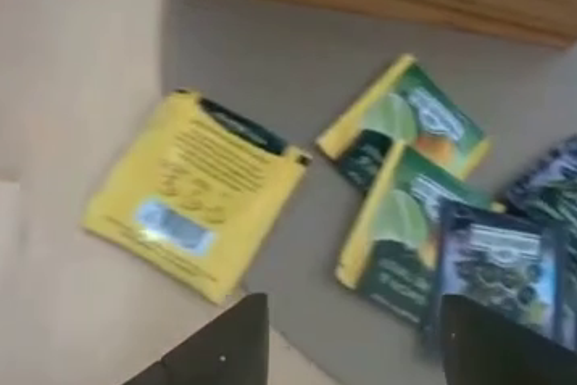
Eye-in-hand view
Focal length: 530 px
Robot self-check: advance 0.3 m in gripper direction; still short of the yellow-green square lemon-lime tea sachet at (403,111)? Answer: No.
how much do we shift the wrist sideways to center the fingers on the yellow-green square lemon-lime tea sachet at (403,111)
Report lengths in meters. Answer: 0.035 right
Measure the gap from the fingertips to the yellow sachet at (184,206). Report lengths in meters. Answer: 0.122
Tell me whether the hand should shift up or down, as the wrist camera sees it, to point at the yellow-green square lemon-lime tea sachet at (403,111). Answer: up
